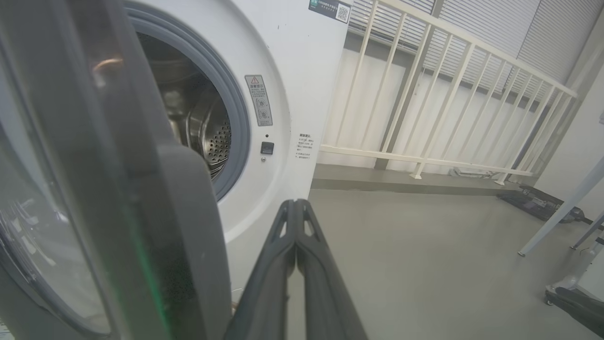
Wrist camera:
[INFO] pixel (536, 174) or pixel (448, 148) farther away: pixel (536, 174)
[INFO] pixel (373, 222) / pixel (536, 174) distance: 2.1 m
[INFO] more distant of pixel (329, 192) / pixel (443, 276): pixel (329, 192)
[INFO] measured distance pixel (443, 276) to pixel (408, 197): 0.7 m
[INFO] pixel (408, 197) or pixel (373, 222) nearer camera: pixel (373, 222)
